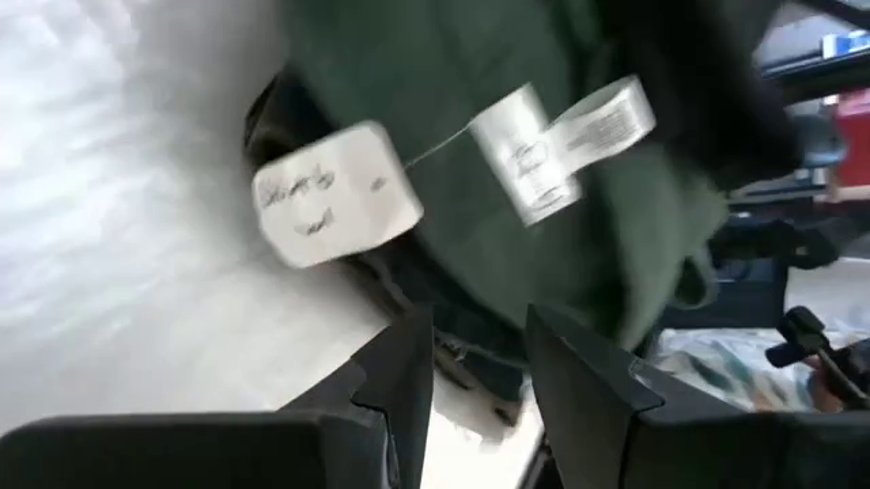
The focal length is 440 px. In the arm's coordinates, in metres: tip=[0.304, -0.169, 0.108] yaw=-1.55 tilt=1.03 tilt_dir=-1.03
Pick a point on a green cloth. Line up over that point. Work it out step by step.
Green cloth: pixel (405, 63)
Going straight down, the gripper lands at: (241, 312)
Offset right in the image ≈ 0.007 m
Offset up in the image ≈ 0.081 m
Image right, in the arm's axes = (cos(yaw), sin(yaw)) = (cos(-1.55), sin(-1.55)) = (0.021, -1.000)
Image up, in the arm's axes = (-sin(yaw), cos(yaw)) = (1.000, 0.021)
Move = offset right * image right + offset up * image up = 0.007 * (0.021, -1.000) + 0.081 * (1.000, 0.021) = (0.081, -0.005) m
Goal = tip + move = (0.304, -0.169) + (0.081, -0.005) = (0.385, -0.174) m
Length of the move = sqrt(0.081^2 + (-0.005)^2) = 0.081 m
Already lined up (within 0.02 m)? 0.081 >= 0.02, so no
